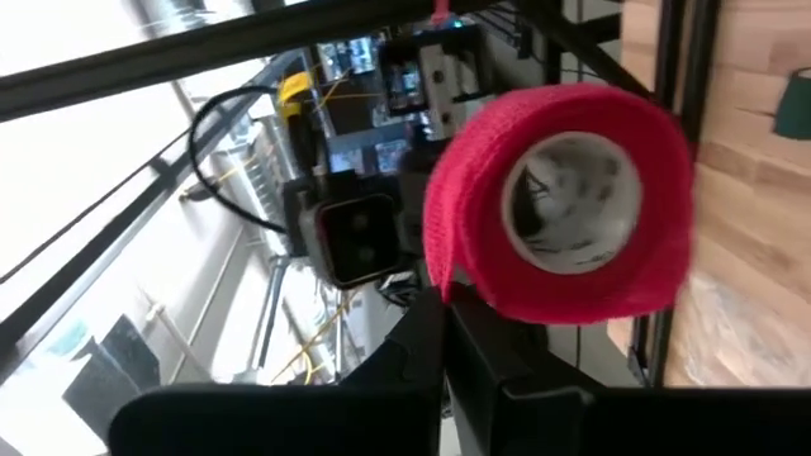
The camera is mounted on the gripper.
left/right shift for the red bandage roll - right: 0.04 m
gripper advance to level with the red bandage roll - 0.04 m
